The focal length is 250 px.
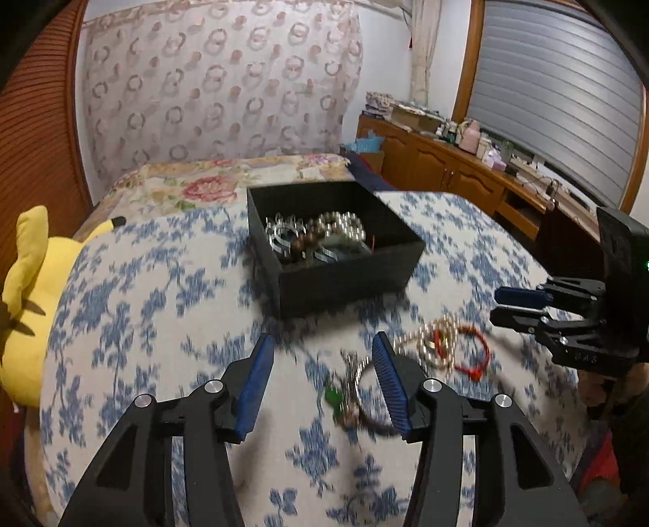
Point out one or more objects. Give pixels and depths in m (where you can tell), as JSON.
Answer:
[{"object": "wooden cabinet", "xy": [446, 170], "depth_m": 1.340}, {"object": "pearl string", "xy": [429, 344]}, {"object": "green bead", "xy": [333, 397], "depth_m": 0.153}, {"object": "floral pillow", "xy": [226, 183], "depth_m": 1.008}, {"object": "red cord bracelet", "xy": [474, 356]}, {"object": "yellow plush toy", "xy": [28, 300]}]

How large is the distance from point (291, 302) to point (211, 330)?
0.067 m

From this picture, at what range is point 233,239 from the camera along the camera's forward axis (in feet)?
0.850

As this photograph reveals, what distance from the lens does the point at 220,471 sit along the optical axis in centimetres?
4.2

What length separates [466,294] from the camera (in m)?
0.243

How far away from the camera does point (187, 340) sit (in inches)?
6.52

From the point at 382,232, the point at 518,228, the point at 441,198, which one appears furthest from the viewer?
the point at 518,228

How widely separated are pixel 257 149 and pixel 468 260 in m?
2.015

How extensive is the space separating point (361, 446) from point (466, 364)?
115 millimetres

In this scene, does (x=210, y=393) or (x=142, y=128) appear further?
(x=142, y=128)

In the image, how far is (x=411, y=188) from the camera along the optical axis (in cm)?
166.0

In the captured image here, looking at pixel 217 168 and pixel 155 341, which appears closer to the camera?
pixel 155 341

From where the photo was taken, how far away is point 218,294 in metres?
0.203

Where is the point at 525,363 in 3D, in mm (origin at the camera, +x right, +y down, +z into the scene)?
(206, 90, 181)

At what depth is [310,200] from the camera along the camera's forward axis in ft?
0.875

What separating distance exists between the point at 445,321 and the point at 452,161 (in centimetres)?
147.4

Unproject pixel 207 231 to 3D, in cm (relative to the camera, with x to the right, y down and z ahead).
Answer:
(-13.4, -5.1, 26.4)

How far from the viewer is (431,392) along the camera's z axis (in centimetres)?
7.0
